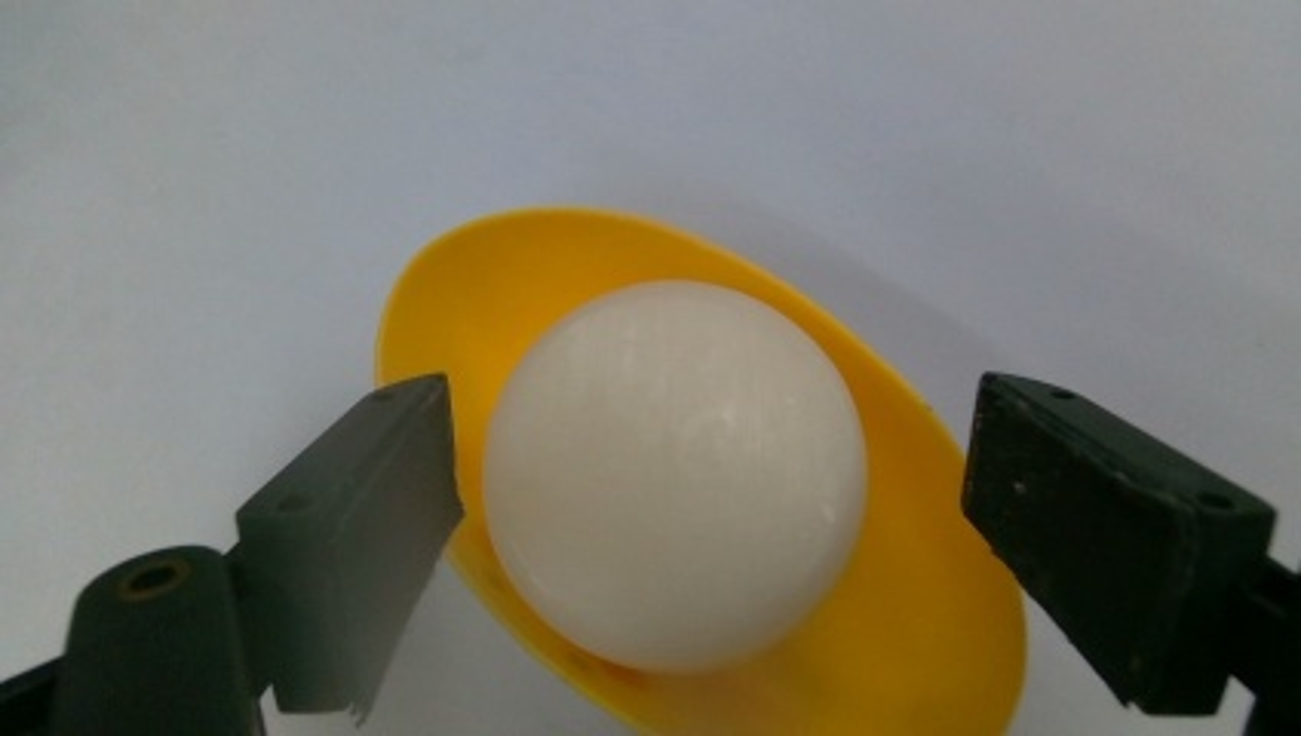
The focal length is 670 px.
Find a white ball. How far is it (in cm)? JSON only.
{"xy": [676, 464], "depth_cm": 10.6}
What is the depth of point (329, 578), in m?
0.064
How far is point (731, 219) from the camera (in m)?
0.186
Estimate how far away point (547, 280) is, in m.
0.140
